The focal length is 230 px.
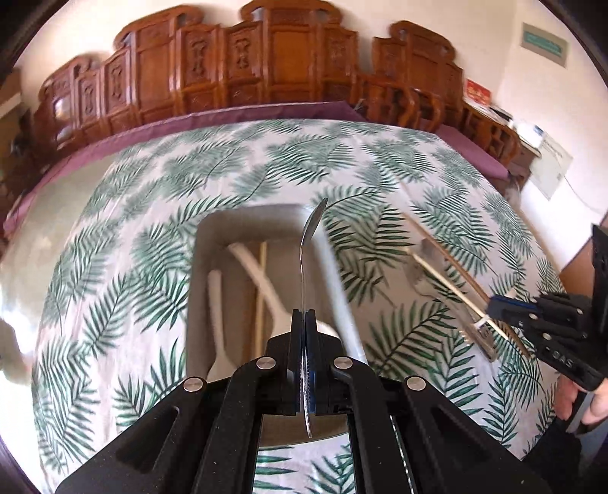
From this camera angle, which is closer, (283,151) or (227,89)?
(283,151)

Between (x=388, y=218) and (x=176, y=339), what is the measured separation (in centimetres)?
30.5

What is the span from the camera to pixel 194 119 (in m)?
0.833

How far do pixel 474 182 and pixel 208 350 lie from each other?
62.7 centimetres

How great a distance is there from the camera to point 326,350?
0.295 feet

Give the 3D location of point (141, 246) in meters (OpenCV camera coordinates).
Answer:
(-0.214, -0.016, 0.256)

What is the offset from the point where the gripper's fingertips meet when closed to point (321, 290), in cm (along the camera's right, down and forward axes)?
(1.8, -0.3, 10.6)

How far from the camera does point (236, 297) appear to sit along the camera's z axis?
224 millimetres

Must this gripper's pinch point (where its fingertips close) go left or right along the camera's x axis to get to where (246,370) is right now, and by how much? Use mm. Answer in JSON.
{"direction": "left", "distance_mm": 20}

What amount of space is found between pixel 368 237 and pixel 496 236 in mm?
280

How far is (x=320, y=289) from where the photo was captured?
0.777 ft

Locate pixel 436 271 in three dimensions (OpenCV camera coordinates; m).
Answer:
(0.159, 0.016, 0.248)

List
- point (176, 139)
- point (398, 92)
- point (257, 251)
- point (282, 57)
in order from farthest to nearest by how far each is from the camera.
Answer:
1. point (282, 57)
2. point (398, 92)
3. point (176, 139)
4. point (257, 251)

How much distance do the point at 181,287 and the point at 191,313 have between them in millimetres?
81

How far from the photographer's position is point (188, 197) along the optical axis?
12.53 inches

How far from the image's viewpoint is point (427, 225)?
31.8cm

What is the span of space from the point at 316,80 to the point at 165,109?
31.42 inches

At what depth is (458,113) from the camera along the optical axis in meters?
1.087

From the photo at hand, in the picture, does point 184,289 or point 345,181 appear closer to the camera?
point 184,289

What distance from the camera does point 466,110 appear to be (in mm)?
1031

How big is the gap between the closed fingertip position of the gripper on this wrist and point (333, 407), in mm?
68

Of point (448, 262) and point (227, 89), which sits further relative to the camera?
point (227, 89)

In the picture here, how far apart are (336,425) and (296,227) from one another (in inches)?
7.99

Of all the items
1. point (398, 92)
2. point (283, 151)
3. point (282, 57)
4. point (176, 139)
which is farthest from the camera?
point (282, 57)

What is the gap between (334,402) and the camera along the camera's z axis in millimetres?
65

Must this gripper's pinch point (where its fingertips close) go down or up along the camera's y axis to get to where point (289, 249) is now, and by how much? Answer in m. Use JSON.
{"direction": "up", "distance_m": 0.045}

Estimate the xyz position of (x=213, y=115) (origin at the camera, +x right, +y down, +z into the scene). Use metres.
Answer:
(-0.409, -0.647, 0.857)
